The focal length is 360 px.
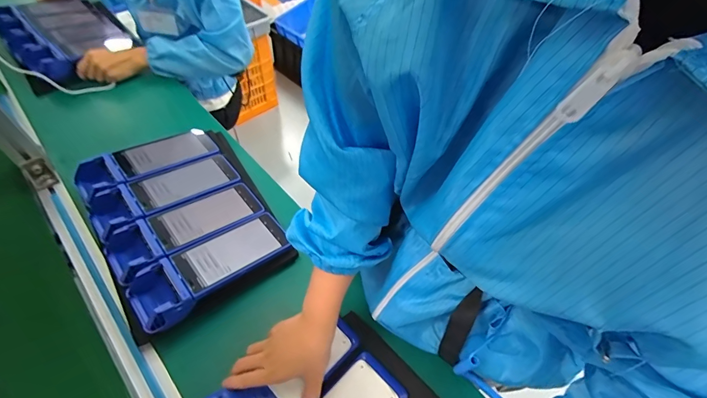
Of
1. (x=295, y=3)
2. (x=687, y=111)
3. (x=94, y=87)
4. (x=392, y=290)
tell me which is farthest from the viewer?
(x=295, y=3)

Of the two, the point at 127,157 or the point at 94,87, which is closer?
the point at 127,157

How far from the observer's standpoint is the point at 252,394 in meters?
0.44

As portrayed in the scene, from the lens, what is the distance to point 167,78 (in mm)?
855

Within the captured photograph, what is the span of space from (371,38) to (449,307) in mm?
298

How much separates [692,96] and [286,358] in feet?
1.35

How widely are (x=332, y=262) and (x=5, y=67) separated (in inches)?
31.76

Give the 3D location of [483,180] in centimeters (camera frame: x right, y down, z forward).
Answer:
(7.8, -1.1, 21.5)

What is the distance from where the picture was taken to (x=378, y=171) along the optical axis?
0.33m

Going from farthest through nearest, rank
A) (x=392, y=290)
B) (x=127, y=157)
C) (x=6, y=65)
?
(x=6, y=65)
(x=127, y=157)
(x=392, y=290)

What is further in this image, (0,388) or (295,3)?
(295,3)

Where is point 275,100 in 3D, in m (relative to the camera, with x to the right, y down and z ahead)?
(-0.399, -0.503, 1.874)

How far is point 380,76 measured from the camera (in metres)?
0.20

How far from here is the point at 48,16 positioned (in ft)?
2.94

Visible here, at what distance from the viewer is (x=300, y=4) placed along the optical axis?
1.85 m

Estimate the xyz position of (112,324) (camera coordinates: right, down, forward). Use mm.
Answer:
(-337, 176, 515)

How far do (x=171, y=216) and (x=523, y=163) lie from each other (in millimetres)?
531

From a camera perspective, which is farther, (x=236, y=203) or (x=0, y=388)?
(x=0, y=388)

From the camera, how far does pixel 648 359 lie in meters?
0.19

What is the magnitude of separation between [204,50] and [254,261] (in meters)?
0.53

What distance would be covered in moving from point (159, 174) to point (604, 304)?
642 mm

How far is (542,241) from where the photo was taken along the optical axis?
0.721 ft

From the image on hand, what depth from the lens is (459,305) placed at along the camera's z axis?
38.1cm
